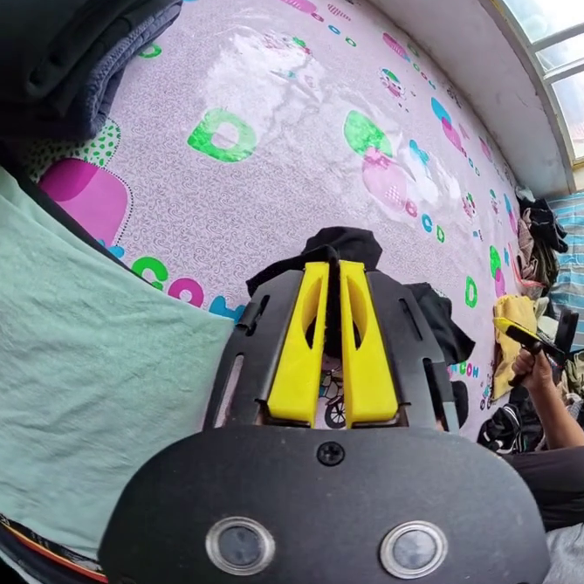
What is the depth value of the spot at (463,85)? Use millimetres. about 814 millimetres
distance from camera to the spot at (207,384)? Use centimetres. about 21.7 centimetres
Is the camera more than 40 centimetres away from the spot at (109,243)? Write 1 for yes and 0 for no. 0
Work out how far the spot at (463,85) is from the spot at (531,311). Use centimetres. about 127.4 centimetres
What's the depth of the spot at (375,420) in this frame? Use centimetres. about 6.3 centimetres
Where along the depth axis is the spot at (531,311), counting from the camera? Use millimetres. about 853 millimetres
